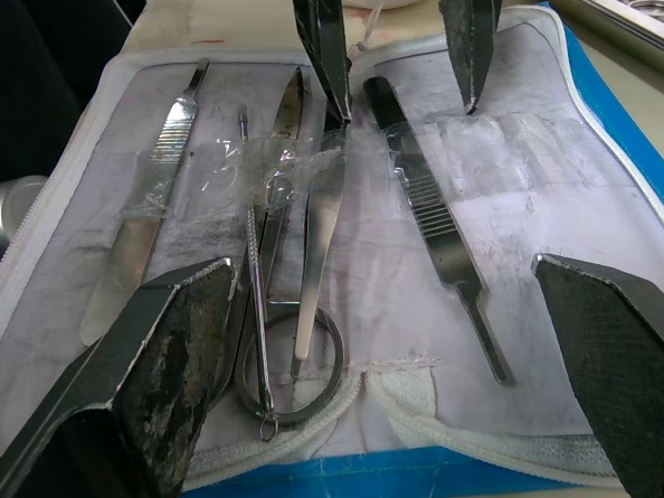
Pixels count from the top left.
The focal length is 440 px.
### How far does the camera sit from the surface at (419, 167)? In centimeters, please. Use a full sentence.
From the viewpoint of this photo, the surface at (419, 167) is 12.2 cm away.

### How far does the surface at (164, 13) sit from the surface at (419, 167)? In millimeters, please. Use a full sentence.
Between the surface at (419, 167) and the surface at (164, 13), the distance is 212 mm.

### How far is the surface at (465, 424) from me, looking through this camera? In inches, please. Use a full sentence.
The range from the camera to the surface at (465, 424) is 3.1 in.

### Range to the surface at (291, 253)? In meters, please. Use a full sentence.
The surface at (291, 253) has a depth from the camera of 0.107 m.

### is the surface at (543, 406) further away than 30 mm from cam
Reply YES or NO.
YES

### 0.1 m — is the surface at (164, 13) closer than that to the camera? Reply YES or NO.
NO

